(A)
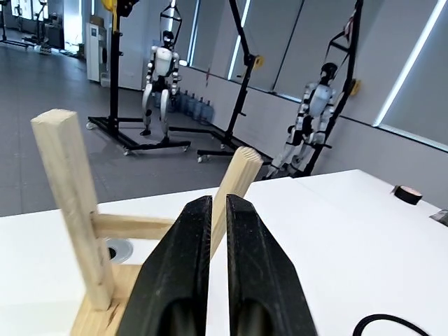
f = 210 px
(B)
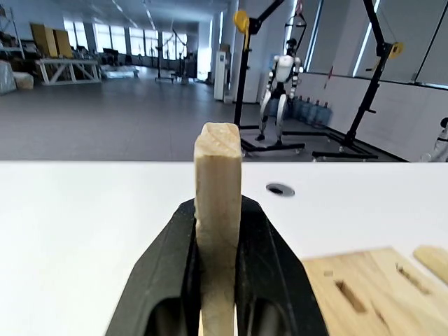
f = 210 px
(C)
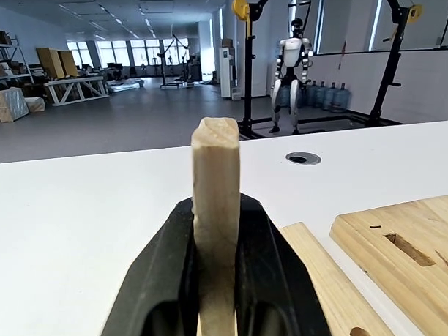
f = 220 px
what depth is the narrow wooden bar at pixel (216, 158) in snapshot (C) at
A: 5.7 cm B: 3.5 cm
A
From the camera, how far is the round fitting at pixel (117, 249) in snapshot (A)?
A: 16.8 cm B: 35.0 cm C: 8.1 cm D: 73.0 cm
B
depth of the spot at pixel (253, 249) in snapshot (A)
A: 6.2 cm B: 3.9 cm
A
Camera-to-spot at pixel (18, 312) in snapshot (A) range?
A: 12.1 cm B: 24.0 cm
B
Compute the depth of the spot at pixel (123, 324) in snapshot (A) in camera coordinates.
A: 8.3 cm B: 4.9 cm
B
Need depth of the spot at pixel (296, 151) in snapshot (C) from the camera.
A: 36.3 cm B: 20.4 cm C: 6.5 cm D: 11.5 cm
A
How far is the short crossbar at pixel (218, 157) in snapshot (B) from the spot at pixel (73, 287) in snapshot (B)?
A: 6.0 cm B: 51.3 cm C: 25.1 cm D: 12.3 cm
C
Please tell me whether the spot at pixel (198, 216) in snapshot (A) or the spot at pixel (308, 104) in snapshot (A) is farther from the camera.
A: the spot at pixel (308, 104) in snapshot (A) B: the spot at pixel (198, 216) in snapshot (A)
A
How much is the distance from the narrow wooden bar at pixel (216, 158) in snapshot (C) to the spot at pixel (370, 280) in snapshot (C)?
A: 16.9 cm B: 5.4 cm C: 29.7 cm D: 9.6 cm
A
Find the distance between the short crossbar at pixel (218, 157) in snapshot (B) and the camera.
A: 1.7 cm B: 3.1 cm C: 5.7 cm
C
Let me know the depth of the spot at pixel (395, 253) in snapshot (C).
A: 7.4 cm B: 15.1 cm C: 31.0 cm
B
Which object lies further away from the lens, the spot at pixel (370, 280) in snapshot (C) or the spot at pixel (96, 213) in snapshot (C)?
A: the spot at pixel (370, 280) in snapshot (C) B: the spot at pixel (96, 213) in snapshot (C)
B
